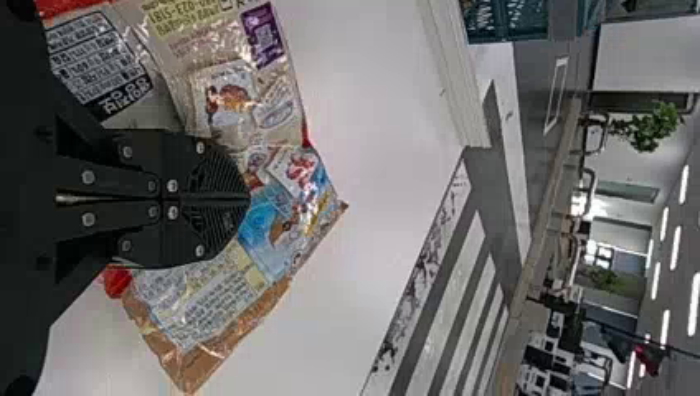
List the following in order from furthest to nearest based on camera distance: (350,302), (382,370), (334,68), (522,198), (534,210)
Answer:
1. (534,210)
2. (522,198)
3. (382,370)
4. (350,302)
5. (334,68)

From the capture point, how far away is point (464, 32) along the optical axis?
0.43m

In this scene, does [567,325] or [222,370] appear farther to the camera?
[567,325]

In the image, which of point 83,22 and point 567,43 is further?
point 567,43

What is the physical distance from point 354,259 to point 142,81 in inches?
10.47

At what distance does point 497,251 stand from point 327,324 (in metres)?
4.30

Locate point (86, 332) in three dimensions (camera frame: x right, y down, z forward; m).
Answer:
(-0.148, 0.075, 0.195)

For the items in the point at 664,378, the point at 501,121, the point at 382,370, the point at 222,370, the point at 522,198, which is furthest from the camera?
the point at 664,378

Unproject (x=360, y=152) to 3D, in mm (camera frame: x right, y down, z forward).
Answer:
(5, -45, 370)

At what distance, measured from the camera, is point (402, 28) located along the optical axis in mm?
395

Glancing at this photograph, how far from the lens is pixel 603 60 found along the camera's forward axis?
8.42 m

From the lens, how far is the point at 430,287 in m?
2.70

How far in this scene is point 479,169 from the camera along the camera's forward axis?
10.344 feet

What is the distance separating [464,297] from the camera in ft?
11.46

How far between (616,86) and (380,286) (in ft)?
35.34

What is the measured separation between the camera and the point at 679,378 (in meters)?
6.70

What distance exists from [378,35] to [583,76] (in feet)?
31.43

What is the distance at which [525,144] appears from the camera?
4452 mm

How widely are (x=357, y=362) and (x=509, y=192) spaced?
418.0cm

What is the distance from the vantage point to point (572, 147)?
7185 mm

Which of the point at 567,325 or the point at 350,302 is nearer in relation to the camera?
the point at 350,302

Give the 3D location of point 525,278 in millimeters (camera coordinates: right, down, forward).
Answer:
(2848, 1368, 5976)

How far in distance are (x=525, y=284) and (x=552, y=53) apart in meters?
3.59
